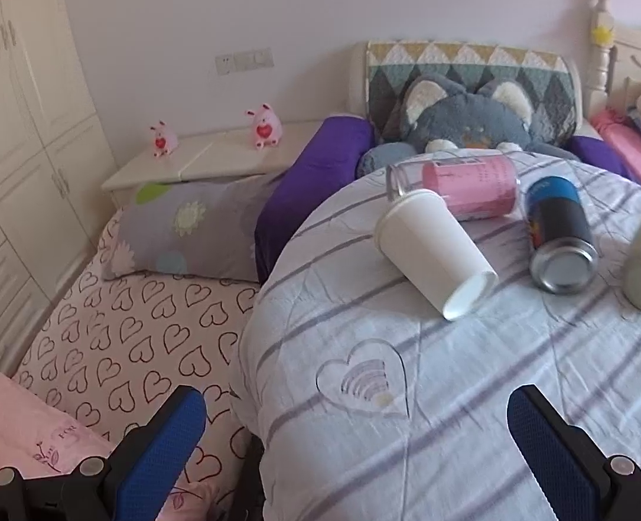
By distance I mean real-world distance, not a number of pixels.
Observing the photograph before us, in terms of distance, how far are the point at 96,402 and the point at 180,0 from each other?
1483mm

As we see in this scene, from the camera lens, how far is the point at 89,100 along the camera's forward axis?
1.531 meters

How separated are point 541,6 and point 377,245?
47.46 inches

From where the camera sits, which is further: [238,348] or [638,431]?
[238,348]

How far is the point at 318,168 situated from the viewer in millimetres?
830

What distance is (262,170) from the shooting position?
115.1 cm

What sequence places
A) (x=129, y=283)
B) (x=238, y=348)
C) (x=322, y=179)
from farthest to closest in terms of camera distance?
(x=129, y=283)
(x=322, y=179)
(x=238, y=348)

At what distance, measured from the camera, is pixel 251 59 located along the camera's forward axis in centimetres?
127.2

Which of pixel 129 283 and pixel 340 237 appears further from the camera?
pixel 129 283

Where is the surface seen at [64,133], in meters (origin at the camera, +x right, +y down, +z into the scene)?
(-1.301, -0.652, 1.419)

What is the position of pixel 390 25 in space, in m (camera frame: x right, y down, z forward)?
(0.221, -0.826, 1.062)

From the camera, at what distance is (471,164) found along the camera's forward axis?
33.5 centimetres

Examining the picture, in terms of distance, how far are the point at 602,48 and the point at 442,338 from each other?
126.5cm

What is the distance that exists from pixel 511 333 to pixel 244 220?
847 mm

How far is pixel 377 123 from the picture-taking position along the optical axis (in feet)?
3.522

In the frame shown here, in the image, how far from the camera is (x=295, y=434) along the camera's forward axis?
228mm

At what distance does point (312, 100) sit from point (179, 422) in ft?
4.618

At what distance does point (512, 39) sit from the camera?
0.952m

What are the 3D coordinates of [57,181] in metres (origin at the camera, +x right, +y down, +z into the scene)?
(-1.306, -0.407, 1.426)

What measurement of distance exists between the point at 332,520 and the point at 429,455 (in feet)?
0.246

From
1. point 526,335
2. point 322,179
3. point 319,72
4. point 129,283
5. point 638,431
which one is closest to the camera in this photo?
point 638,431

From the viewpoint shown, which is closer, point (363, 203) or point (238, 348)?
point (238, 348)

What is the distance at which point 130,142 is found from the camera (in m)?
1.680
